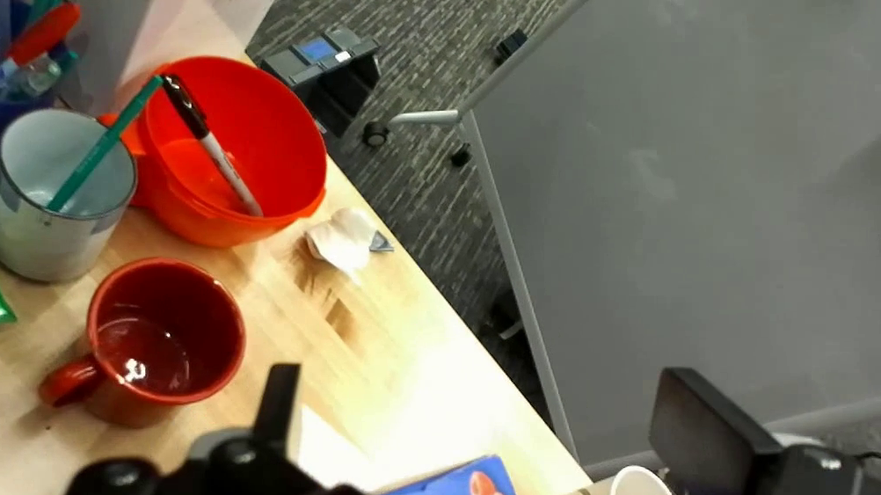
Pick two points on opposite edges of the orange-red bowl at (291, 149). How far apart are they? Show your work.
Physical size ≈ 14.6 cm
Edge pixels: (186, 241), (269, 74)
Size in the image = √((269 - 186)² + (241 - 74)²) = 186 px
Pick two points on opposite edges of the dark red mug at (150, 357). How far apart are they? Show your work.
Physical size ≈ 10.8 cm
Edge pixels: (112, 423), (202, 271)
Size in the image = √((202 - 112)² + (423 - 271)²) = 177 px
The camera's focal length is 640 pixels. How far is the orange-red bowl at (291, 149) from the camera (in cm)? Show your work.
Depth = focal length × physical size / size in the image = 640 × 14.6 / 186 = 50.2 cm
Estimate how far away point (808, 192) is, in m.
1.26
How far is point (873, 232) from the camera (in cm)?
116.4
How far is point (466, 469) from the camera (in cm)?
22.8
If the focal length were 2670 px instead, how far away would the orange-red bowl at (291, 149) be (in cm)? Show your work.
Depth = focal length × physical size / size in the image = 2670 × 14.6 / 186 = 209.6 cm
